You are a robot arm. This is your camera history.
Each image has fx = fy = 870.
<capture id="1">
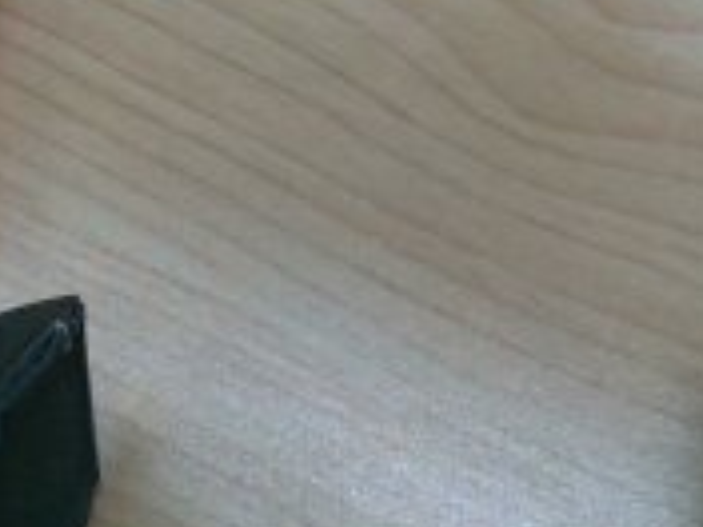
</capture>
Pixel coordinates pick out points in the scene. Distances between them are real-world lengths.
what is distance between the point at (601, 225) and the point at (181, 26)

7.3 centimeters

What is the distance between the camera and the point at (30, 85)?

13.5 centimeters

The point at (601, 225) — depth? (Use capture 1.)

12.1 centimeters

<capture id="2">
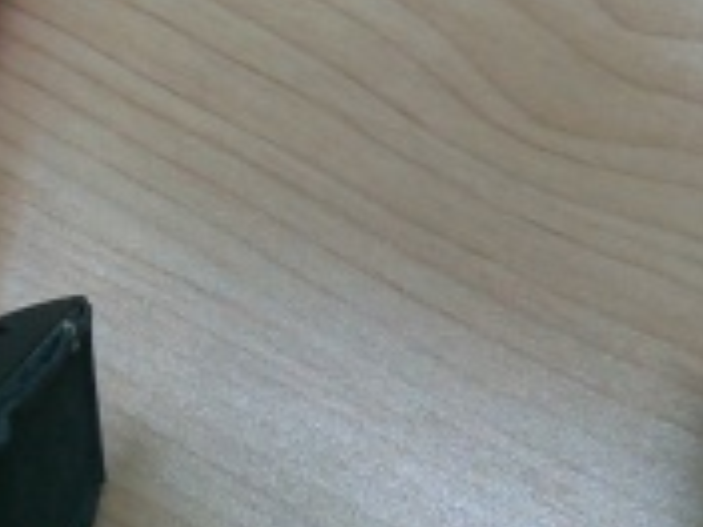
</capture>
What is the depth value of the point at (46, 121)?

13.3 centimeters

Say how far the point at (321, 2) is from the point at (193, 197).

4.3 centimeters

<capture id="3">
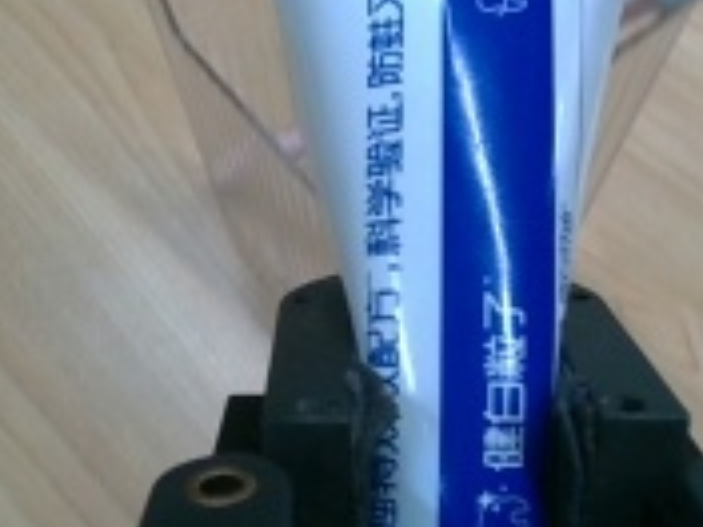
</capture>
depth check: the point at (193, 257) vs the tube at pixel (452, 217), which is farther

the point at (193, 257)

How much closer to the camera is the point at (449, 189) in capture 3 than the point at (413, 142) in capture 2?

4.8 centimeters

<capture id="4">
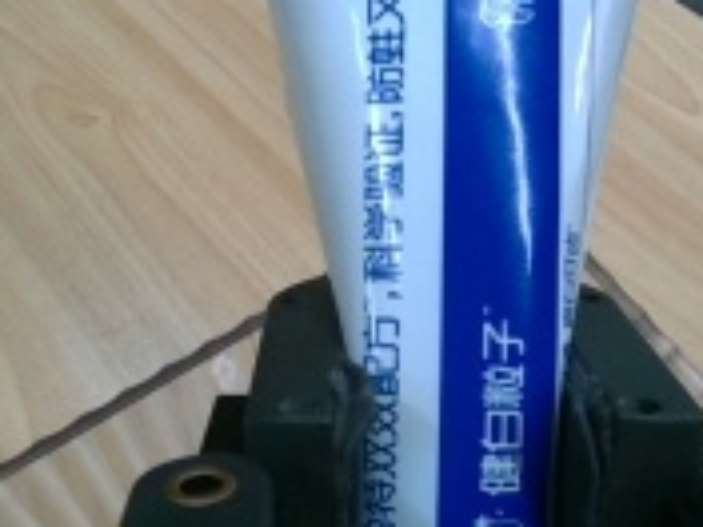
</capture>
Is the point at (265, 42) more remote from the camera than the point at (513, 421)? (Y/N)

Y

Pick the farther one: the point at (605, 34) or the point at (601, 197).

the point at (601, 197)

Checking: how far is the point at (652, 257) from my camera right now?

25.9 centimeters

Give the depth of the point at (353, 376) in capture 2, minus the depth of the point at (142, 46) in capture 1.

-2.8 centimeters

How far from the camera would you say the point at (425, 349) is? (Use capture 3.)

8.2 centimeters

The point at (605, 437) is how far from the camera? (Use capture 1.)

10.6 centimeters

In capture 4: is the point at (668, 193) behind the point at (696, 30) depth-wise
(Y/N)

N

